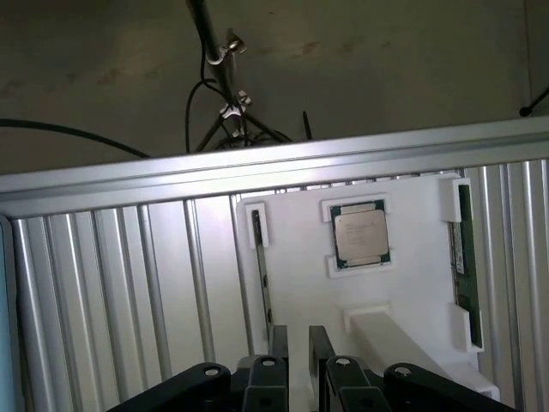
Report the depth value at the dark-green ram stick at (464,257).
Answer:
About 10.8 in from the camera.
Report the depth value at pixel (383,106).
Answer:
About 44.8 in from the camera.
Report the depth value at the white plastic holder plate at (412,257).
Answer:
About 11.4 in from the camera.
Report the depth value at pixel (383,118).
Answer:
About 44.8 in from the camera.
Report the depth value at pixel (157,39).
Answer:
About 43.7 in from the camera.
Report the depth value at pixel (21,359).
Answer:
About 11.1 in from the camera.
